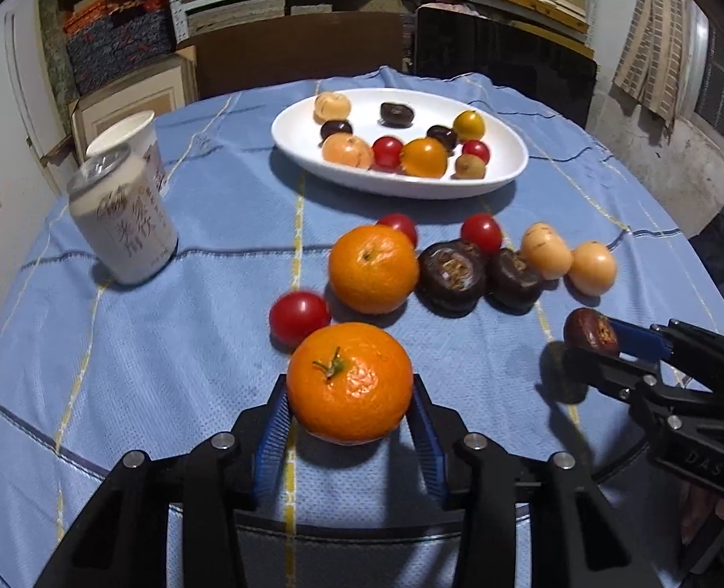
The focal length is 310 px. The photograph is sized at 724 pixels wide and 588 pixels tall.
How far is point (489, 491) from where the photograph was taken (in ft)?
0.19

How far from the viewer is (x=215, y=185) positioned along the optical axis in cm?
25.3

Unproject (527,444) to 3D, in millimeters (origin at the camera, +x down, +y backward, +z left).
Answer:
(76, -129, -87)

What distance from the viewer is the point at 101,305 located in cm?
16.7

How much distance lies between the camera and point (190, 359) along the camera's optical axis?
15.2 cm

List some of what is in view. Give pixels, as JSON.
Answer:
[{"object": "cloth", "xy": [652, 52]}]

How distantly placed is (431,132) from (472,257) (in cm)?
16.7

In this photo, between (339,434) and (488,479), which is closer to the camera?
(488,479)

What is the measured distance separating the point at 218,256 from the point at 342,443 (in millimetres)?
160

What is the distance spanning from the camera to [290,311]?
5.36 inches

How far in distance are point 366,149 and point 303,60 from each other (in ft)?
3.56

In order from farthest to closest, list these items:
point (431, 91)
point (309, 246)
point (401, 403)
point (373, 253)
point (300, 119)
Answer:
point (431, 91) > point (300, 119) > point (309, 246) > point (373, 253) > point (401, 403)

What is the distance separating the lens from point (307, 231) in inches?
8.32

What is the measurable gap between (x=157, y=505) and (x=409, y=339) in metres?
0.14

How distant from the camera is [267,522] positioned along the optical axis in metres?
0.10

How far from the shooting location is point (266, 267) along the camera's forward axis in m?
0.19

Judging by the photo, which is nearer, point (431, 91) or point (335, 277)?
point (335, 277)

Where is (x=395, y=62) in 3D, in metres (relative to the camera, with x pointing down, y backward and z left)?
(-0.943, -0.988, -0.145)
